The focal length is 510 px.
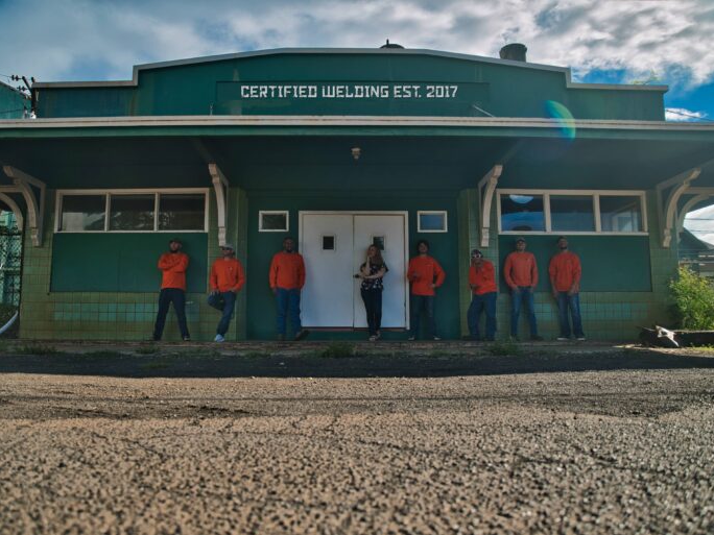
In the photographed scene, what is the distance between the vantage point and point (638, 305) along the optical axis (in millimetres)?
9104

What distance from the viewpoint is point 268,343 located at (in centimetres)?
739

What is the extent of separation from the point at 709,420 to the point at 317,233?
7016 mm

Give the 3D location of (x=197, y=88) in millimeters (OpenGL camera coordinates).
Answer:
(-2868, 3234, -9225)

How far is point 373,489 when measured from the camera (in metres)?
1.71

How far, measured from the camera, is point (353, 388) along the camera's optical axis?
382 centimetres

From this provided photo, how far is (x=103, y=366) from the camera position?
17.3 ft

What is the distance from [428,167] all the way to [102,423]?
6.91 m

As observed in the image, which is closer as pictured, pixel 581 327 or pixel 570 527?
pixel 570 527

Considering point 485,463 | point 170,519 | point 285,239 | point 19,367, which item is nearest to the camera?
point 170,519

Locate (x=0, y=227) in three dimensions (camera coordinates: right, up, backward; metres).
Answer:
(-8.01, 0.89, -11.45)

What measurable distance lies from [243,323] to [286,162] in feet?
9.28

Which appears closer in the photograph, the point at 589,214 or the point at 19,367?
the point at 19,367

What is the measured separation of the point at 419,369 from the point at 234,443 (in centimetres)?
301

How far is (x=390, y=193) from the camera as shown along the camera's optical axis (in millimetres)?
9205

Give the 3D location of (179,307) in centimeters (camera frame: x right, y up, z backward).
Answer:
(-288, -64, -829)

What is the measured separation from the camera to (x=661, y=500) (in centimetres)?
170

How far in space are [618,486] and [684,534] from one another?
328 mm

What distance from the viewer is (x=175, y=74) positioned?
9242 millimetres

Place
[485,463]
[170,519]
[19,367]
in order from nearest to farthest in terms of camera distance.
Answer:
[170,519] → [485,463] → [19,367]

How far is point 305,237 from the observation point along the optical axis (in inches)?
360

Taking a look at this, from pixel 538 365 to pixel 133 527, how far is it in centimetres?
449

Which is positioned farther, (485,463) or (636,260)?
(636,260)
